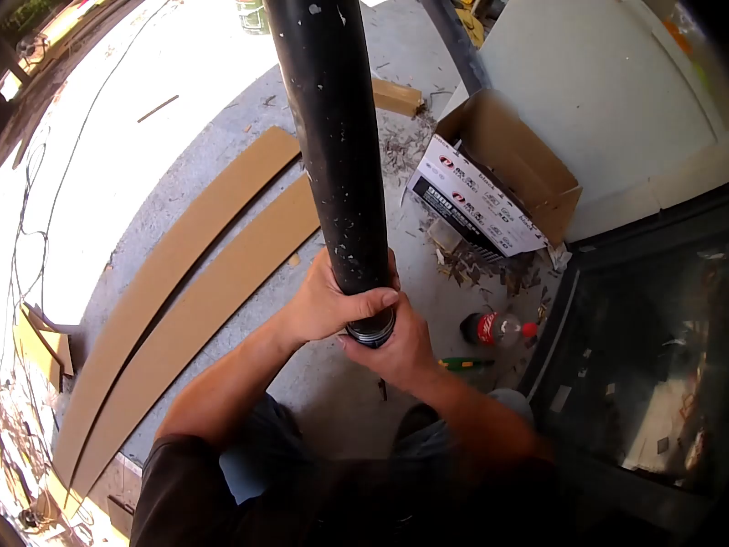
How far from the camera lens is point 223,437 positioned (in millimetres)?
265

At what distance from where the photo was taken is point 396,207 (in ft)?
2.733

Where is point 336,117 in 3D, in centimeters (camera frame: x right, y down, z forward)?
(-1.4, -8.6, 13.8)

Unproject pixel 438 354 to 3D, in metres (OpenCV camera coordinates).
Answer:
(0.219, 0.236, 0.788)

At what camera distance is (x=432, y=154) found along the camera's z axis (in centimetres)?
60.9

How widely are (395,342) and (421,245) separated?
0.544 m

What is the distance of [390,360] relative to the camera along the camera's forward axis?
0.321 meters

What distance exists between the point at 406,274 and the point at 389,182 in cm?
28.7

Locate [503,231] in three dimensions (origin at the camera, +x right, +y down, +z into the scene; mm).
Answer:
(352, -106, 646)

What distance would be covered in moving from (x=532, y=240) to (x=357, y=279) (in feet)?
1.702

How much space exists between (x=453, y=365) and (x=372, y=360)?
0.551 meters

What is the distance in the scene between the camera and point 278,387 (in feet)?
2.351

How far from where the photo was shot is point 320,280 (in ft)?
0.880

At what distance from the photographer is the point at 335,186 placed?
175 mm

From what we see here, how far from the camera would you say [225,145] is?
2.589ft

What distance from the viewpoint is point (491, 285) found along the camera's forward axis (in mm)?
836

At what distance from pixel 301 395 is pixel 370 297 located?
1.912 feet

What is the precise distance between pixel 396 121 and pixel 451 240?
0.457 m
